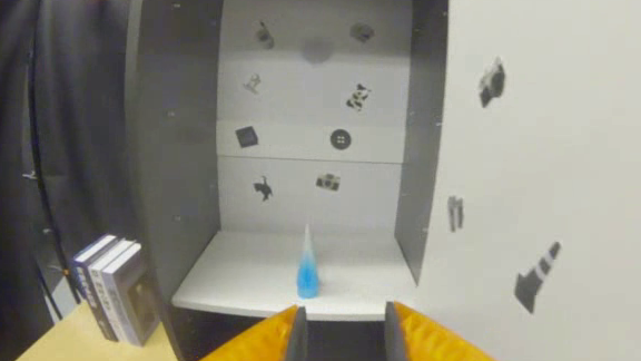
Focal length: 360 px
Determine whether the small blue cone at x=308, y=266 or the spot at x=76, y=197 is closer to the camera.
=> the small blue cone at x=308, y=266
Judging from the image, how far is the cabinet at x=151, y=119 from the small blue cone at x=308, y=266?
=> 294 mm
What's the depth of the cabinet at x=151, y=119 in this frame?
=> 394 mm
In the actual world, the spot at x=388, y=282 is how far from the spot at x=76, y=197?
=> 823 mm
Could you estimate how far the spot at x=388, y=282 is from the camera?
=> 512 mm
